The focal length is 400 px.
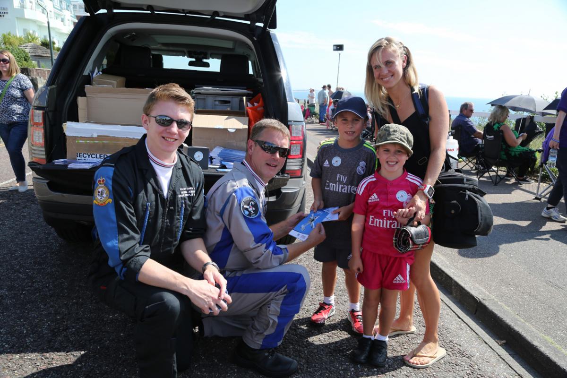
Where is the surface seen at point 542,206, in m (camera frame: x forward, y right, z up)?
(6.38, 4.12, -0.27)

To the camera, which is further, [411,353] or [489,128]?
[489,128]

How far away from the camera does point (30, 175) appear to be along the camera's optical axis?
6.63 meters

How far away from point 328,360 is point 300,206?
1.36 metres

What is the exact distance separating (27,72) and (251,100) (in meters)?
15.9

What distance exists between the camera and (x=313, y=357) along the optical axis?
2.47 metres

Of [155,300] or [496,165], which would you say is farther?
[496,165]

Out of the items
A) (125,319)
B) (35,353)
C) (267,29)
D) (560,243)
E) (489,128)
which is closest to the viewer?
(35,353)

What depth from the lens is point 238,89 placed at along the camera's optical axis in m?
4.20

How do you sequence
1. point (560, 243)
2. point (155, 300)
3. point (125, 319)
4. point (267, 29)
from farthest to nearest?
point (560, 243) > point (267, 29) > point (125, 319) > point (155, 300)

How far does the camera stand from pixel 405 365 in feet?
8.15

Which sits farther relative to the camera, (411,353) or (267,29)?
(267,29)

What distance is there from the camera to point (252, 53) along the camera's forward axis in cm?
482

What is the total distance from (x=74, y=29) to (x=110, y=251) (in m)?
2.47

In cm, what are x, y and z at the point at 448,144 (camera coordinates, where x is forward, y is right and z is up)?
(532, 219, 59)

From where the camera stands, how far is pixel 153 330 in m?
1.94

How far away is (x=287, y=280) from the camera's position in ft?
7.46

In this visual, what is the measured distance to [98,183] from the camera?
2.01 meters

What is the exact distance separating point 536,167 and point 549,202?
12.8 ft

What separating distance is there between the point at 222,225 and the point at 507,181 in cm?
776

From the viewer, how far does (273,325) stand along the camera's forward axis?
2.28 metres

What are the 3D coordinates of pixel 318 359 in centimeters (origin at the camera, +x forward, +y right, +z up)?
(246, 21, -104)

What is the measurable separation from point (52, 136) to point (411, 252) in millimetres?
2786
